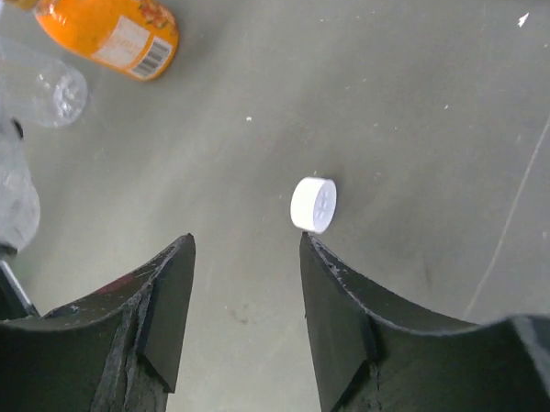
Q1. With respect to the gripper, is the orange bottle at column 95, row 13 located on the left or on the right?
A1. left

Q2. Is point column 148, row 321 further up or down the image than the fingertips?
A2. down

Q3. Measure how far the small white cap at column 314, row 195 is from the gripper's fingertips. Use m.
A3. 0.066 metres

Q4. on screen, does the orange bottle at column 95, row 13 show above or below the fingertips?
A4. above

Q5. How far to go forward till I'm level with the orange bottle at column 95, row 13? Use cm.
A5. 15.8 centimetres

